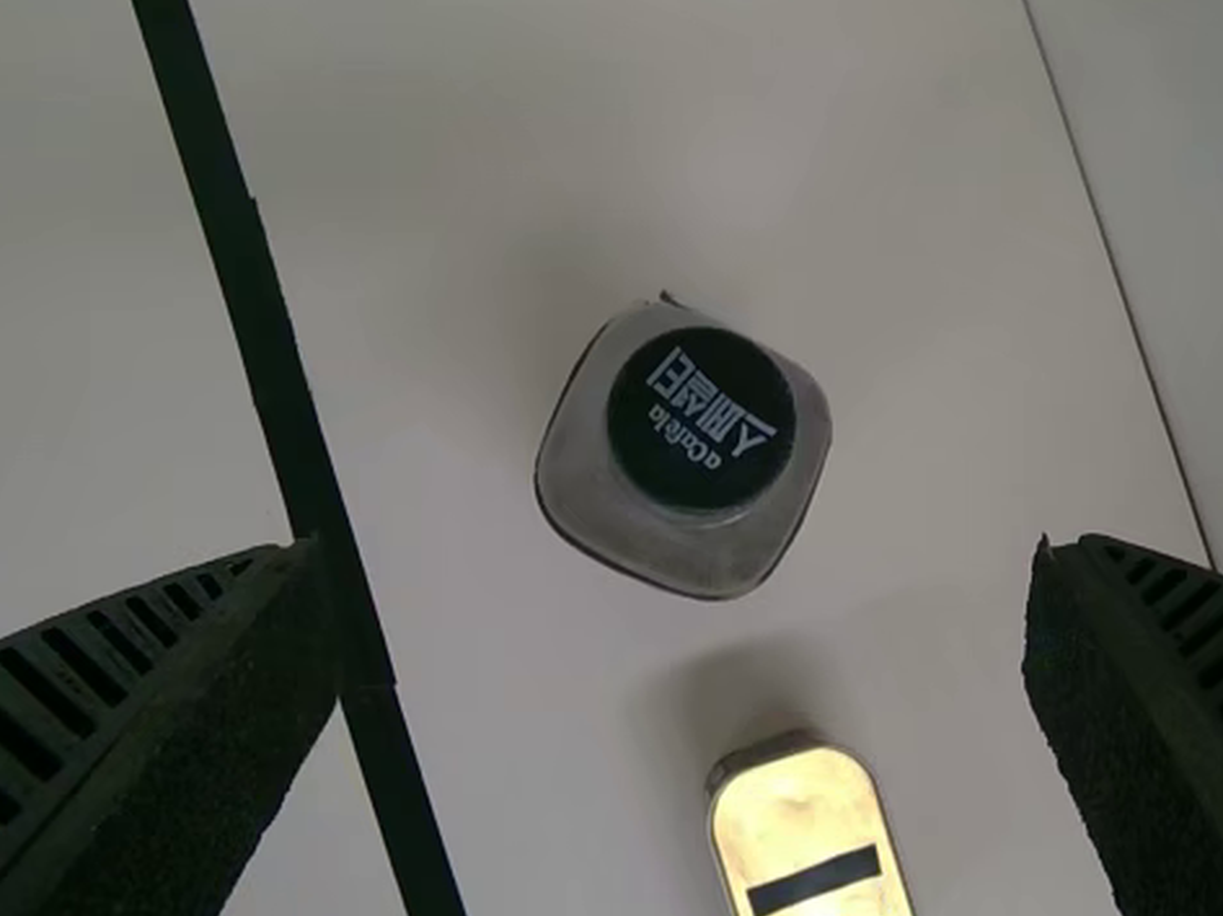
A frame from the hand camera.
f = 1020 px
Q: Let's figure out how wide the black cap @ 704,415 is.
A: approx. 3.7 centimetres
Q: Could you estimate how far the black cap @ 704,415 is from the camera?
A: approx. 20.4 centimetres
